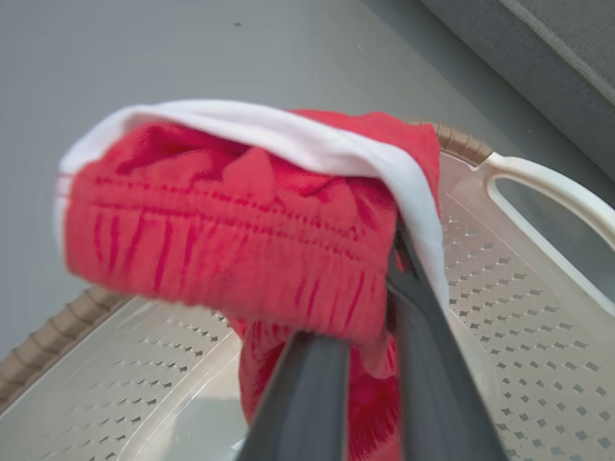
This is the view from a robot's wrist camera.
> Tell me how far it is between the surface at 77,433 and the surface at 559,41.
367 millimetres.
> Range to the surface at 1,417?
124 millimetres.
> Is the camera closer to the surface at 275,91 than to the surface at 77,433? (yes/no)
No.
> How much distance separates the camera from the surface at 224,403?
258 millimetres.
